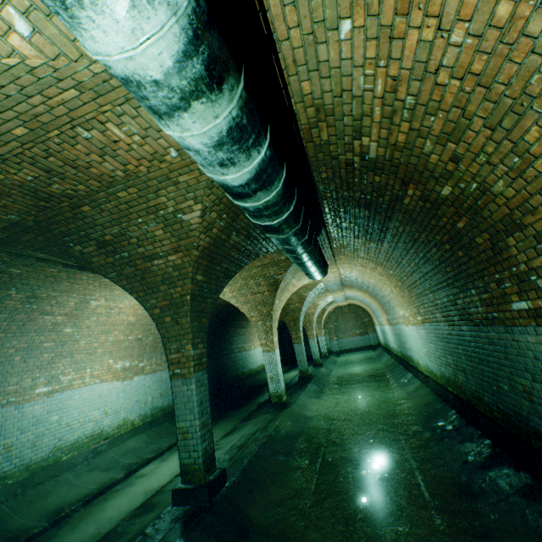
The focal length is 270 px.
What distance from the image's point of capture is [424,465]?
15.3 feet

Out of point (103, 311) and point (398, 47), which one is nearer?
point (398, 47)

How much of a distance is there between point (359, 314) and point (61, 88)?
28.0 metres

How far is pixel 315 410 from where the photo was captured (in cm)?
907

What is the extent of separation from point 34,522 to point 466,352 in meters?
8.74

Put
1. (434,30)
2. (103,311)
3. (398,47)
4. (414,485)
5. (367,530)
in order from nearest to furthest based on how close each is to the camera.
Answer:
(434,30), (398,47), (367,530), (414,485), (103,311)

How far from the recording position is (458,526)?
322 cm

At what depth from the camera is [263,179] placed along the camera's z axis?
2.25m

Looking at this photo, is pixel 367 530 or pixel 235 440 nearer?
pixel 367 530

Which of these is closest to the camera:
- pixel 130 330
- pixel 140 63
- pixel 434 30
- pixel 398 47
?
pixel 140 63

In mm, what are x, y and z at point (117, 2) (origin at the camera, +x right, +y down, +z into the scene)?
(-552, -963, 974)

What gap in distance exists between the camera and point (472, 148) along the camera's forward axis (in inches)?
94.1

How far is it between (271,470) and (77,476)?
5.15m

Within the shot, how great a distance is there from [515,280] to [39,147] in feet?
16.7

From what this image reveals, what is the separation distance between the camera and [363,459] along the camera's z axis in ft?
18.2

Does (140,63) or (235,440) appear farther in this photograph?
(235,440)

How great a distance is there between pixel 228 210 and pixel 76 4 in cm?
326

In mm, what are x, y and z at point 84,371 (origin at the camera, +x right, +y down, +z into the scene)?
(-5448, 2928, 7906)

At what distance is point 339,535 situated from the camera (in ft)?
11.9

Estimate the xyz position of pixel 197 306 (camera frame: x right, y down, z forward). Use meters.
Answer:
(-1.32, 0.65, 4.89)

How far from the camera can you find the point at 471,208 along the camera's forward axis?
3.00 metres

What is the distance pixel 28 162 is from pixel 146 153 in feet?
3.83

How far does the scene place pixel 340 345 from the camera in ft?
90.6
